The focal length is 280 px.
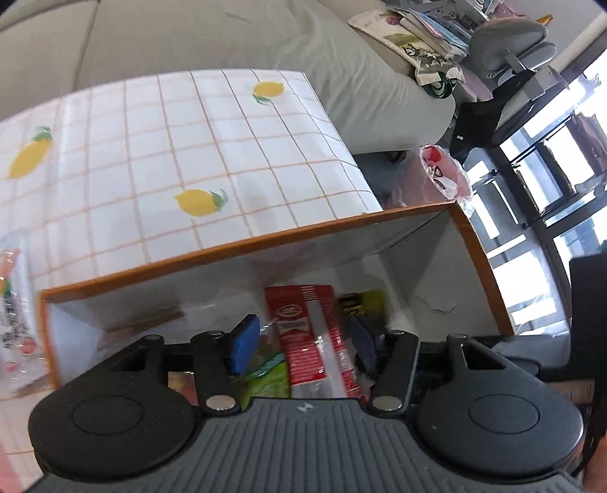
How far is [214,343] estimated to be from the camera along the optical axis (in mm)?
91

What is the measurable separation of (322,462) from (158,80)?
1.411ft

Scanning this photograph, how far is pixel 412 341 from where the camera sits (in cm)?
9.3

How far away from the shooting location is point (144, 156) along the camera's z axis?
249 millimetres

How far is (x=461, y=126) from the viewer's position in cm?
90.6

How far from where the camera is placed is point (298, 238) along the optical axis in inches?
5.83

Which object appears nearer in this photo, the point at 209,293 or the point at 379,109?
the point at 209,293

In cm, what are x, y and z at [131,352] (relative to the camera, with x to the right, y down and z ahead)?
(-5.9, 3.3, 7.8)

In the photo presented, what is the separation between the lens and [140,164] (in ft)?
0.798

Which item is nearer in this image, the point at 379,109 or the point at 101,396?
the point at 101,396

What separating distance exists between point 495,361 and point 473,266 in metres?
0.180

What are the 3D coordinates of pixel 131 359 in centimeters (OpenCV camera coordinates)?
(-5.8, 3.5, 7.5)

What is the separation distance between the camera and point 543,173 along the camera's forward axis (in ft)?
4.391

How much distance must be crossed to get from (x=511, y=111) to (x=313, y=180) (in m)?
1.031

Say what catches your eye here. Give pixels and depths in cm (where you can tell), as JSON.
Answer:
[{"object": "orange-rimmed white box", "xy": [247, 242]}, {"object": "sofa", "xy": [227, 34], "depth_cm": 38.4}, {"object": "lemon-print tablecloth", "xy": [189, 151], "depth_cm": 27.1}, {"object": "red packet", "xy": [307, 341], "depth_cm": 22.0}]

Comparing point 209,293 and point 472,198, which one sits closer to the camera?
point 209,293

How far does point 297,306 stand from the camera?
0.769 ft

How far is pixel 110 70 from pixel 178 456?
1.587 feet
